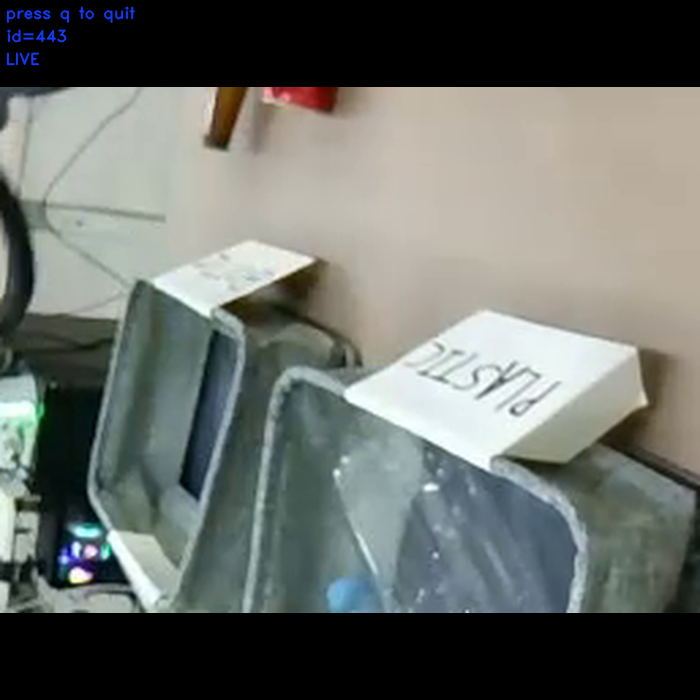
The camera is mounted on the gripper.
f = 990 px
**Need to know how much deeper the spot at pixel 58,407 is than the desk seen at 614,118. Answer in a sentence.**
Depth-wise, the spot at pixel 58,407 exceeds the desk seen at 614,118 by 140.2 cm.

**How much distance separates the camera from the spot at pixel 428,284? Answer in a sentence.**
Seen from the camera, the spot at pixel 428,284 lies at a depth of 65.9 cm.

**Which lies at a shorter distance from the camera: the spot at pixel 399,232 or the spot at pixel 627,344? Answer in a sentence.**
Of the spot at pixel 399,232 and the spot at pixel 627,344, the camera is closer to the spot at pixel 627,344.

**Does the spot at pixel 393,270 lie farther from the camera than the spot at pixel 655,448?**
Yes.

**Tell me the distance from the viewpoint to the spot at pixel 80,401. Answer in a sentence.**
The distance from the camera to the spot at pixel 80,401 comes out to 195.3 cm.

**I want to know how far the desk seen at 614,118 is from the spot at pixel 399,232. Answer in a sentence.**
Between the desk seen at 614,118 and the spot at pixel 399,232, the distance is 20.6 cm.

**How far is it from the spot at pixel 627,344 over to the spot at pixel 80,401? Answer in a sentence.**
distance from the spot at pixel 627,344 to the spot at pixel 80,401 is roughly 160.5 cm

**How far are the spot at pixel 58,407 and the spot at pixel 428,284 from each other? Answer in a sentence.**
The 3D distance between the spot at pixel 58,407 and the spot at pixel 428,284 comes to 142.6 cm.

